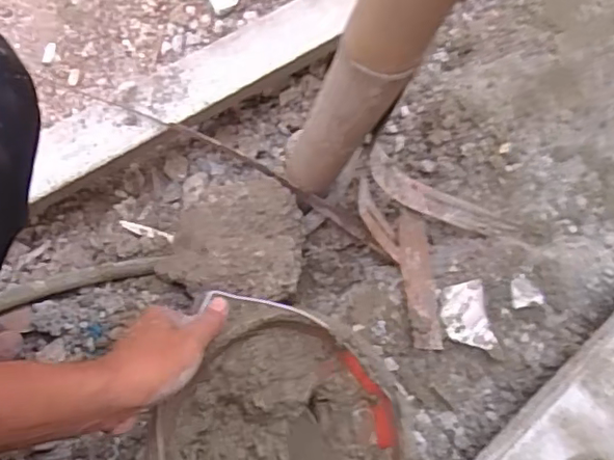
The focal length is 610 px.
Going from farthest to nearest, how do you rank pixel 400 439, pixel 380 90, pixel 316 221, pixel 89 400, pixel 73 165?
pixel 316 221 → pixel 73 165 → pixel 400 439 → pixel 380 90 → pixel 89 400

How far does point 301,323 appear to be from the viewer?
552 millimetres

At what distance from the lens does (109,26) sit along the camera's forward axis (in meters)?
0.833

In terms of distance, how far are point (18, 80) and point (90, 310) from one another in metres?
0.395

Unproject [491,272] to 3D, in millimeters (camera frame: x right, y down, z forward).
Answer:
(210, 49, 731)

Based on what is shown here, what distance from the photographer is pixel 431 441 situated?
2.216 feet

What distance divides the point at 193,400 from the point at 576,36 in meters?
0.633

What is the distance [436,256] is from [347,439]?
0.275m

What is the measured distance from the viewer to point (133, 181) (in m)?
0.799

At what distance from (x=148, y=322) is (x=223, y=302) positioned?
67mm

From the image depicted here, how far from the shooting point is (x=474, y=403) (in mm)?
687

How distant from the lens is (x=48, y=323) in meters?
0.657

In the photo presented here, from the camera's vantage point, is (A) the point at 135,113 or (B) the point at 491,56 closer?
(A) the point at 135,113

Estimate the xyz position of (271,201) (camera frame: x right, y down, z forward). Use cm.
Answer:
(-4.1, -3.2, 69.2)

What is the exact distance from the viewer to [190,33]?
84.6 centimetres

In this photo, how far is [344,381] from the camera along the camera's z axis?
22.91 inches

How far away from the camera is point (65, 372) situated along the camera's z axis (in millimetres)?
386

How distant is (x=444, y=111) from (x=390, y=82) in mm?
367

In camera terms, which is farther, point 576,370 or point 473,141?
point 473,141

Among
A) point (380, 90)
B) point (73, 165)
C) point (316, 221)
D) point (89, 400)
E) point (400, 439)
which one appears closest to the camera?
point (89, 400)

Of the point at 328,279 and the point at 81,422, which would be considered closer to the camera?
the point at 81,422

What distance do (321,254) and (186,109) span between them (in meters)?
0.251

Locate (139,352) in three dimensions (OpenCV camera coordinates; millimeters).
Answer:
(-119, 87, 424)
